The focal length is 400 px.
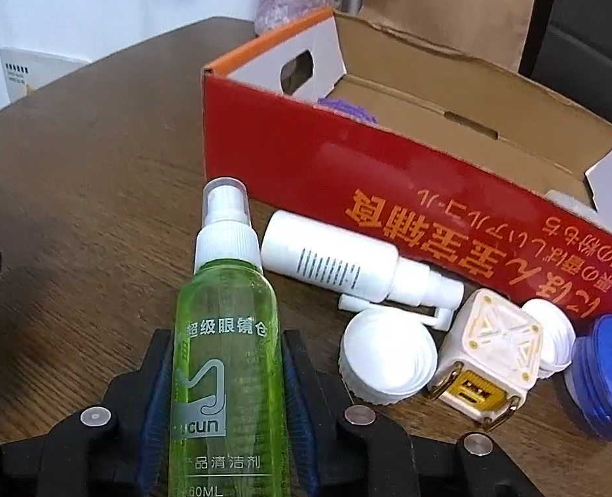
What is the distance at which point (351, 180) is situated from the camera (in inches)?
7.53

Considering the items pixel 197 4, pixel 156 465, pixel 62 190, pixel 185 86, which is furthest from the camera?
pixel 197 4

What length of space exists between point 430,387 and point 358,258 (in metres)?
0.064

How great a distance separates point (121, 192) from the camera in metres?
0.214

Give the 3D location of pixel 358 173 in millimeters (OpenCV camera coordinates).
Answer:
(25, -35, 186)

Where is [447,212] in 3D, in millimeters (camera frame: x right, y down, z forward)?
(67, -16, 182)

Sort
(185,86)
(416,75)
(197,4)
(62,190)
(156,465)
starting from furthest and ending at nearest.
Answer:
(197,4)
(416,75)
(185,86)
(62,190)
(156,465)

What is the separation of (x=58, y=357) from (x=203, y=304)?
8.6 cm

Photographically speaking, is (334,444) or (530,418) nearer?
(334,444)

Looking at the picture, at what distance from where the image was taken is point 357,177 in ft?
0.619

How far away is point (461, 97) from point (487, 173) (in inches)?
9.08

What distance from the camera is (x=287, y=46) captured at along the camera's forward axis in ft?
0.845

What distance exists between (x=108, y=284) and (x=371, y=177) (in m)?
0.132

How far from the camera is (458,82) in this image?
340 mm

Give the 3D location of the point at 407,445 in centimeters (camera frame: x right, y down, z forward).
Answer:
(2.1, 3.8, 7.0)

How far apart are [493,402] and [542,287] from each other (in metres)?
0.077

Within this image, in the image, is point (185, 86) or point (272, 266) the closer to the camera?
point (272, 266)

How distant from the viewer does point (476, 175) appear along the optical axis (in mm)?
162

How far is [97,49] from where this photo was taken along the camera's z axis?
2.199ft

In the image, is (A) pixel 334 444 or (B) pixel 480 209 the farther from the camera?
(B) pixel 480 209

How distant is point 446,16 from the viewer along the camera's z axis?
37.5 centimetres

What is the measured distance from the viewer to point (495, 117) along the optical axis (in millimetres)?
346

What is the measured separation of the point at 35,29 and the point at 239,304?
99.6 centimetres
